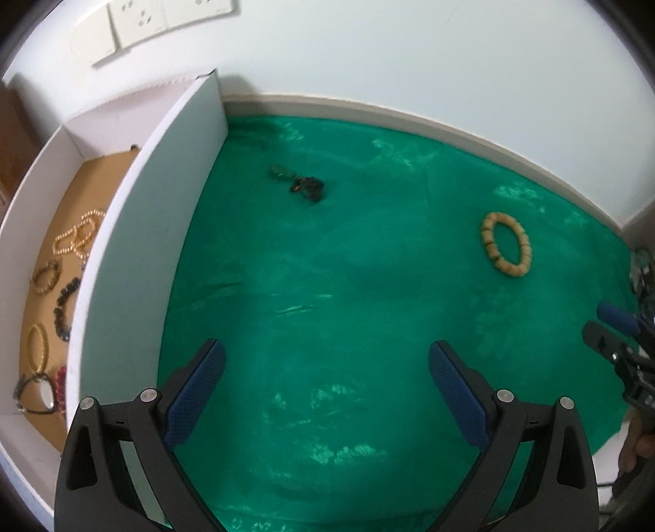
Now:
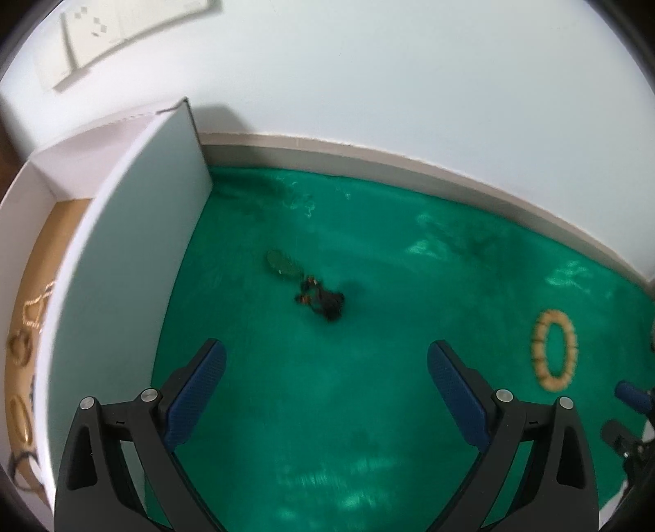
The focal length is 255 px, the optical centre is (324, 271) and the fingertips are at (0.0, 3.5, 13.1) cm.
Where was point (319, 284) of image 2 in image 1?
[306, 178]
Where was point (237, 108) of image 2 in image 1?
[247, 77]
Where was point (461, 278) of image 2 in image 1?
[413, 180]
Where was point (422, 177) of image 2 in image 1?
[378, 116]
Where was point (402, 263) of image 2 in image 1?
[367, 169]
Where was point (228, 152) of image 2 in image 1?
[240, 107]
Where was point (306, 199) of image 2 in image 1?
[296, 134]
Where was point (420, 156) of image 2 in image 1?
[379, 103]
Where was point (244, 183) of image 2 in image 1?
[252, 127]
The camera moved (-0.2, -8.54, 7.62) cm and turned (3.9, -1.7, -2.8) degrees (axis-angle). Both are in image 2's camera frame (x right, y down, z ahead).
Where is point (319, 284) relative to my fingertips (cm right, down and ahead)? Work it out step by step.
In image 1: (306, 178)
Lens distortion: too large to triangulate
Depth by eye ≈ 17.9 cm
Right of the camera = (x - centre x) × depth / focal length = (319 - 324) × 17.9 / 255 = -0.4 cm
Down from the camera = (y - centre y) × depth / focal length = (284 - 271) × 17.9 / 255 = 0.9 cm
Offset = (right, down, depth) - fingertips = (-0.4, 0.9, 17.9) - (0.0, 3.5, 13.1) = (-0.4, -2.6, 4.8) cm
Between the fingers? no
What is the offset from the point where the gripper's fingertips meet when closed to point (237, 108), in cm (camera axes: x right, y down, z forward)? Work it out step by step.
In image 1: (247, 77)
Lens distortion: too large to triangulate
Depth by eye ≈ 16.4 cm
Right of the camera ≈ -7.0 cm
Down from the camera ≈ -13.0 cm
Offset = (right, down, depth) - fingertips = (-7.0, -13.0, 16.4) - (0.0, 3.5, 13.1) = (-7.0, -16.5, 3.3) cm
Between the fingers? no
